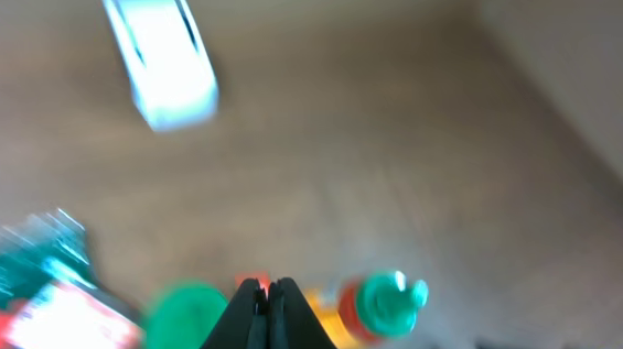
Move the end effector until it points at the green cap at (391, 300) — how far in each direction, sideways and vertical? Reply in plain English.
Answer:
Shift it 8 centimetres right and 10 centimetres down.
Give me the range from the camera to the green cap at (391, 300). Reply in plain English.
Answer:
23 centimetres from the camera.
